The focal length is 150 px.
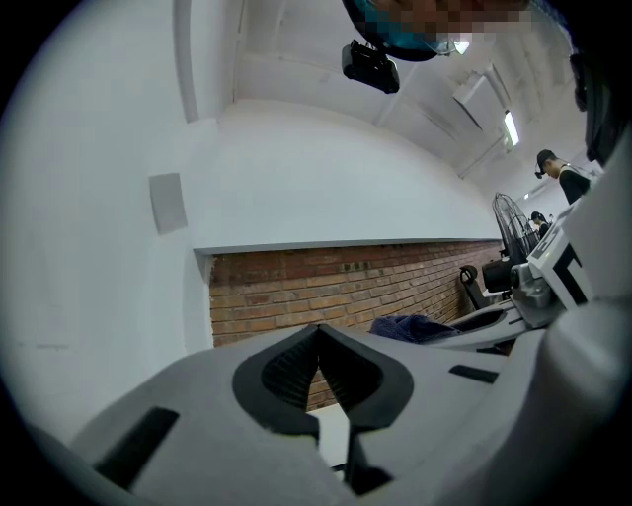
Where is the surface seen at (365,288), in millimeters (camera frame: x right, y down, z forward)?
(292, 198, 836)

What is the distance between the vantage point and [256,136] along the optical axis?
0.822 m

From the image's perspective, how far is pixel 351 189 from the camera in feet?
2.821

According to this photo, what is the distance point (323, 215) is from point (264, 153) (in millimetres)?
550

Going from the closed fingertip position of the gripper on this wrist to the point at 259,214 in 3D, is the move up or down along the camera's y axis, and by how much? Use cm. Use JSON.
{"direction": "up", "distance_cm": 23.4}

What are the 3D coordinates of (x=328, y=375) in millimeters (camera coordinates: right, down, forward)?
(9, 87, 90)

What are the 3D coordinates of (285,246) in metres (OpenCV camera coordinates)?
(-0.139, -0.036, 0.675)

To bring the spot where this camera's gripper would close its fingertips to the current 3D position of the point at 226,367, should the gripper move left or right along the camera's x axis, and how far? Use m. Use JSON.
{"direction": "left", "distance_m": 0.048}

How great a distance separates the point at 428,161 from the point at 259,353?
8.621 feet

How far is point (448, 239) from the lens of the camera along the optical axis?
1.098m

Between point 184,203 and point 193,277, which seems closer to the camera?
point 184,203

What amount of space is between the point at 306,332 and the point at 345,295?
733mm

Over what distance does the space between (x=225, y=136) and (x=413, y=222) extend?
1436 mm

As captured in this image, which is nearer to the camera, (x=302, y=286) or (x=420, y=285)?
(x=302, y=286)

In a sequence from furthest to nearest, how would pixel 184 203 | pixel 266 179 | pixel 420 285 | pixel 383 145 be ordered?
pixel 383 145, pixel 420 285, pixel 266 179, pixel 184 203

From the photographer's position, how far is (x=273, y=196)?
2.265ft

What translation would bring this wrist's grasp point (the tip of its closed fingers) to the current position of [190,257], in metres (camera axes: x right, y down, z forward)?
(-0.516, -0.041, 0.386)

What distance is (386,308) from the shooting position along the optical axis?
2.701 feet

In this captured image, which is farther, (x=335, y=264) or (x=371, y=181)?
(x=371, y=181)

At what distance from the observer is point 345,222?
2.496 feet

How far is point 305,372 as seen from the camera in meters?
0.086

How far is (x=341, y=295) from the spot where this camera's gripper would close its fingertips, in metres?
0.704

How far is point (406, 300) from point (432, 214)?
793 millimetres

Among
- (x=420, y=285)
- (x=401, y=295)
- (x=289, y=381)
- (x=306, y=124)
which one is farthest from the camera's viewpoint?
(x=306, y=124)

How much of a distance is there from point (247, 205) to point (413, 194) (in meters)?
1.266

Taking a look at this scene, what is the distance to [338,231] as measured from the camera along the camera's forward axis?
2.396ft

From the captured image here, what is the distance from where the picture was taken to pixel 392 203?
942mm
